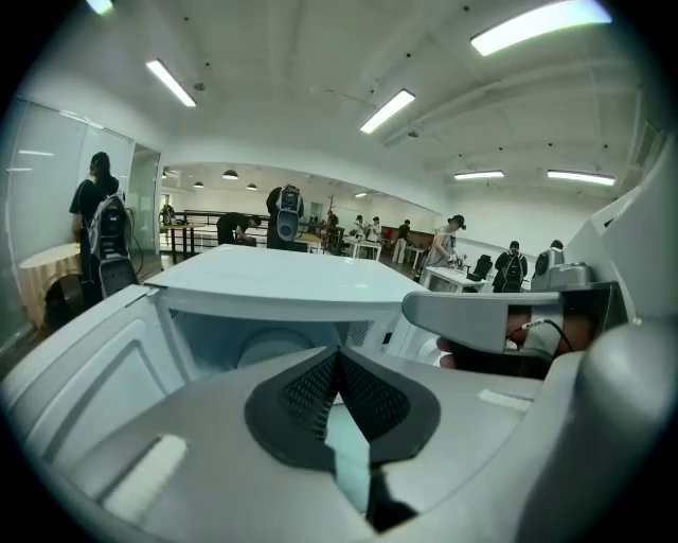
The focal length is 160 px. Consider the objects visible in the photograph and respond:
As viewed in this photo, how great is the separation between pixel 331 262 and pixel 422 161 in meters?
5.367

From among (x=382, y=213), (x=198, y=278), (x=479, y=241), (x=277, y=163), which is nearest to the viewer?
(x=198, y=278)

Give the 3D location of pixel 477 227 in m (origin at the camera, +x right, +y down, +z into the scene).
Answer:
(4.268, -1.231, 3.920)

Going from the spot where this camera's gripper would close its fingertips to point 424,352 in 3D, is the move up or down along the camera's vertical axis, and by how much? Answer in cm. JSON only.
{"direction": "down", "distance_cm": 6.7}

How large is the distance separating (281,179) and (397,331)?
5112mm

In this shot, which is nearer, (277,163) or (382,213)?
(277,163)

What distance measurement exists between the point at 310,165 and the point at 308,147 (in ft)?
1.387

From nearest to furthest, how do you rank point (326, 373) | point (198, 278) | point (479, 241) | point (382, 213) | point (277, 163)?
point (326, 373) → point (198, 278) → point (277, 163) → point (479, 241) → point (382, 213)

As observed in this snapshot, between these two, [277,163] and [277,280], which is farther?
[277,163]

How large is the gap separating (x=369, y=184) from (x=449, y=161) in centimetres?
237.8

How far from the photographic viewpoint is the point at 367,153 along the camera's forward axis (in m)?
3.521

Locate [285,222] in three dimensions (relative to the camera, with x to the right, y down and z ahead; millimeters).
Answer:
(-708, -611, 2050)

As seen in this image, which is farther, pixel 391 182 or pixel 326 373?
pixel 391 182

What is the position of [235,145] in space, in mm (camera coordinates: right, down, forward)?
(-2204, -2624, 2592)

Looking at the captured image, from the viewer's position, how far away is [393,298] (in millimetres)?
215

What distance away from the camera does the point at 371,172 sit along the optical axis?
3.757 meters

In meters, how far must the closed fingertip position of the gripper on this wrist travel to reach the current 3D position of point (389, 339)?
0.138

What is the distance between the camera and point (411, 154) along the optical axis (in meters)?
3.718

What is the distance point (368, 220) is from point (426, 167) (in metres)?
2.537

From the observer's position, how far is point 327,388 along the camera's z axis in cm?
8.8

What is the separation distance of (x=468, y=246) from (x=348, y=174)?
4274 mm

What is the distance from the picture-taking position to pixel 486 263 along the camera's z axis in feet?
11.374

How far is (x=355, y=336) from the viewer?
233 mm

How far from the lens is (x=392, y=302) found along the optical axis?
20.4cm

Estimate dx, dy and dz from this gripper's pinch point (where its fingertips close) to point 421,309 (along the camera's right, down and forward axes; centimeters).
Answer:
(4.4, -2.7, -1.7)

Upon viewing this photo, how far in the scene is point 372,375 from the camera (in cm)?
6.9

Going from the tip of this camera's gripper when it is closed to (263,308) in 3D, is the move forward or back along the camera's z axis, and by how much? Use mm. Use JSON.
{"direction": "forward", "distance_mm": 52}
